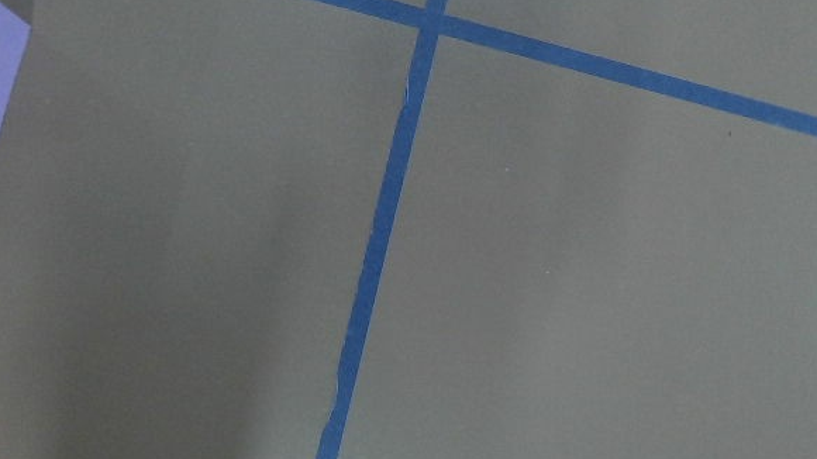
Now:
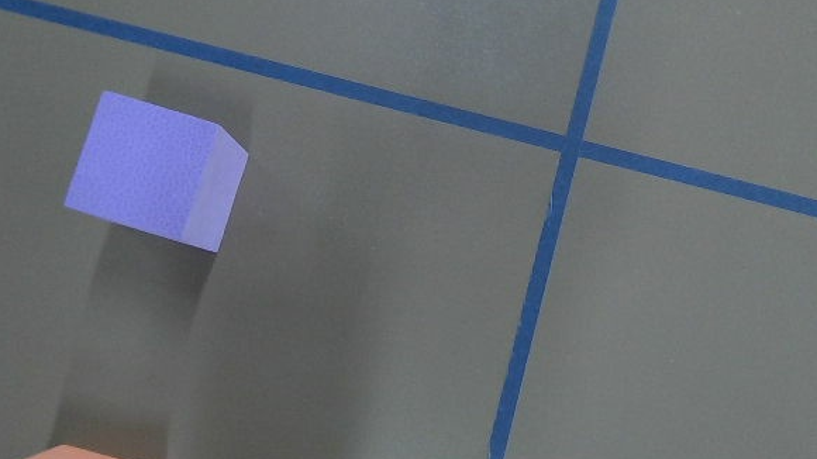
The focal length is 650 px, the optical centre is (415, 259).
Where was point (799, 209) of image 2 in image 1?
[688, 96]
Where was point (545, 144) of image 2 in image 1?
[401, 18]
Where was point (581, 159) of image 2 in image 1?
[442, 37]
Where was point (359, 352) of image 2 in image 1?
[180, 269]
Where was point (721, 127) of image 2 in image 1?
[603, 2]
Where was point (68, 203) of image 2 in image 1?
out of view
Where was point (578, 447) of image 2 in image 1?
[442, 370]
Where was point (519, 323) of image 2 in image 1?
[372, 230]
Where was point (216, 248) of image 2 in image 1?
out of view
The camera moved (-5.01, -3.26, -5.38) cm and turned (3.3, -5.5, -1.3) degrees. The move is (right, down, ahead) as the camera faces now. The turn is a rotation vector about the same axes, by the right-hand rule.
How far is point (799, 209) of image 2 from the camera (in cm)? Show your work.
In image 1: (688, 96)
Lens distortion: small
Corrected for the turn = (688, 96) rotated by (-3.3, 5.5, 1.3) degrees = (764, 136)
Shift in y = 136 - 209 = -73 px
Pixels from centre = 136 - 259 = -123 px
Depth = (focal length * move down - pixels from centre * move ahead) / shift = (650 * (-3.26) - (-123) * (-5.38)) / (-73) = (-2119 - 661.74) / (-73) = -2780.74 / (-73) = 38.1 cm
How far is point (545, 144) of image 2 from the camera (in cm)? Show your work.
In image 1: (401, 18)
Lens distortion: small
Corrected for the turn = (401, 18) rotated by (-3.3, 5.5, 1.3) degrees = (468, 60)
Shift in y = 60 - 144 = -84 px
Pixels from centre = 60 - 259 = -199 px
Depth = (focal length * move down - pixels from centre * move ahead) / shift = (650 * (-3.26) - (-199) * (-5.38)) / (-84) = (-2119 - 1070.62) / (-84) = -3189.62 / (-84) = 38.0 cm
